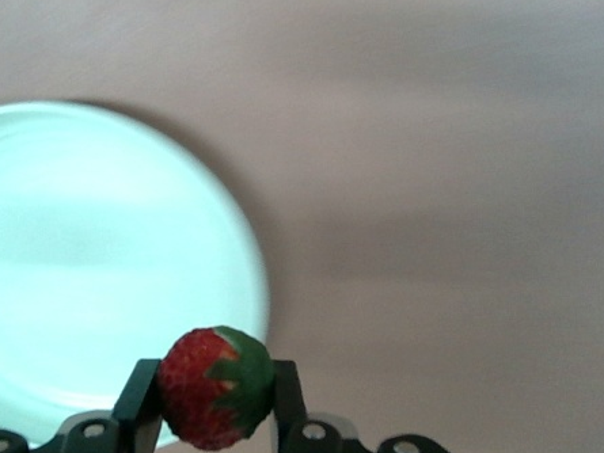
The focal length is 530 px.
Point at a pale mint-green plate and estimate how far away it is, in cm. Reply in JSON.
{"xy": [69, 261], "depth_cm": 27.8}
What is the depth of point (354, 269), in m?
0.276
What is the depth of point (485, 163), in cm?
25.3
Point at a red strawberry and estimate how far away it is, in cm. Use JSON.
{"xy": [215, 388], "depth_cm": 13.2}
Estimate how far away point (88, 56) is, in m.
0.247
